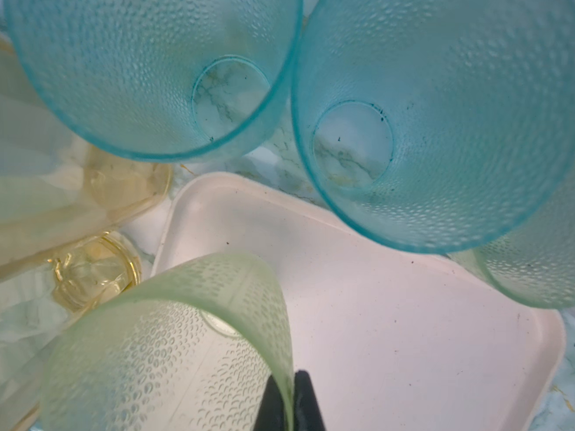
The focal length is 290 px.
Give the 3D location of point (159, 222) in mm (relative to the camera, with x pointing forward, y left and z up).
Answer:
(197, 87, -4)

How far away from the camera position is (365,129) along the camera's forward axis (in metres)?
0.191

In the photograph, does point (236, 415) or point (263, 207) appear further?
point (263, 207)

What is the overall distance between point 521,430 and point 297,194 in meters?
0.214

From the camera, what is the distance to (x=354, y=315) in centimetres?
20.2

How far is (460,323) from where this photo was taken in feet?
0.663

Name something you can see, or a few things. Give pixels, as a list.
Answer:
- pale green tumbler (166,376)

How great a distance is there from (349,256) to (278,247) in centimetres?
4.8

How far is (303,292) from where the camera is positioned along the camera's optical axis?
200 mm

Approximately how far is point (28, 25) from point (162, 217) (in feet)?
0.433

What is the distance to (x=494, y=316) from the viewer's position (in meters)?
0.202

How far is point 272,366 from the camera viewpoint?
0.079 m

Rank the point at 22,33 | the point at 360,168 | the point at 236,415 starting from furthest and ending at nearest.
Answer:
the point at 360,168 → the point at 236,415 → the point at 22,33

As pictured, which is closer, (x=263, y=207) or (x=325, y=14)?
(x=325, y=14)

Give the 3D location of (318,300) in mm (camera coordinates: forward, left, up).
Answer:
(201, -22, -55)

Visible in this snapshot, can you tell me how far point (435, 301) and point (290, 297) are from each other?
9.7 centimetres

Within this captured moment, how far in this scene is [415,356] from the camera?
20.5 centimetres

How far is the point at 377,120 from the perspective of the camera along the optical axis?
190 mm
